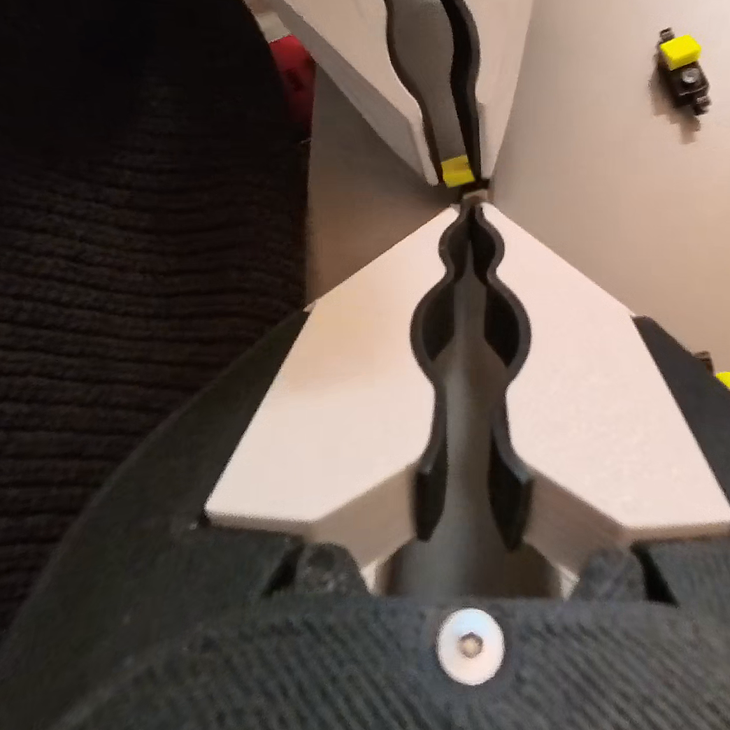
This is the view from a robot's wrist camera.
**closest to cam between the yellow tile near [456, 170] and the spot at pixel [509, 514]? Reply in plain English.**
The spot at pixel [509, 514] is nearer.

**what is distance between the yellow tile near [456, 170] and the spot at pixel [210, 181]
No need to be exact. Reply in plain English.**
I get 7 centimeters.

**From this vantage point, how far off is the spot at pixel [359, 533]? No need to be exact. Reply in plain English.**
I'd estimate 7 centimeters.

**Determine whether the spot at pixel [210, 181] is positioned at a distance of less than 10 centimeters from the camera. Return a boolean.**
False

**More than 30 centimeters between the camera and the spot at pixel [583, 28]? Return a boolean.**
False

